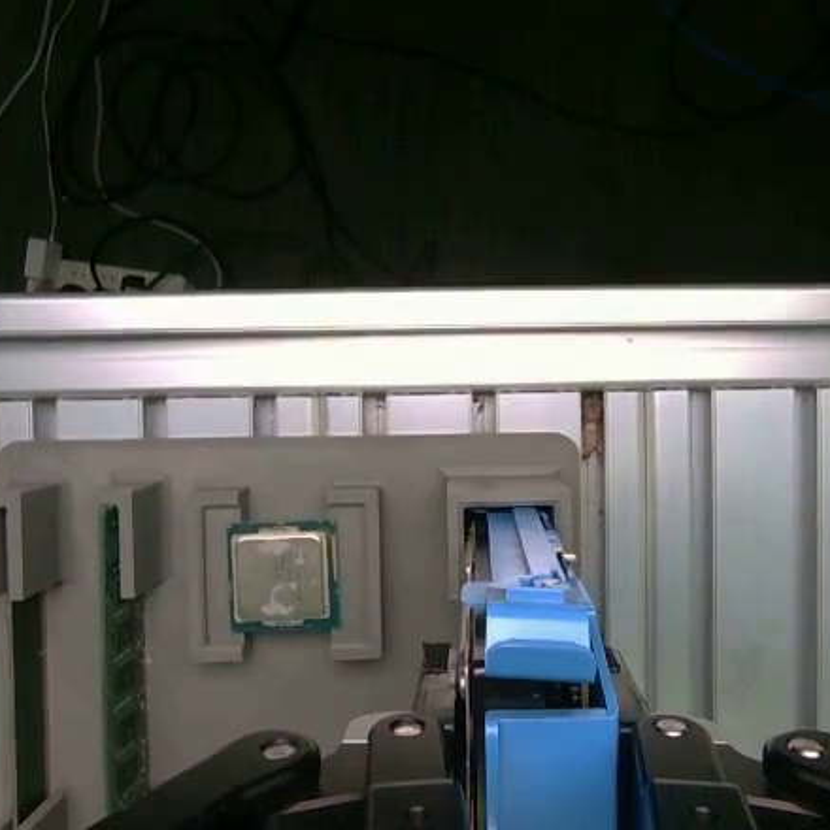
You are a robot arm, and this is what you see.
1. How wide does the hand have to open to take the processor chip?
I'd estimate 3.5 cm.
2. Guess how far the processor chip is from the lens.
Around 25.1 cm.
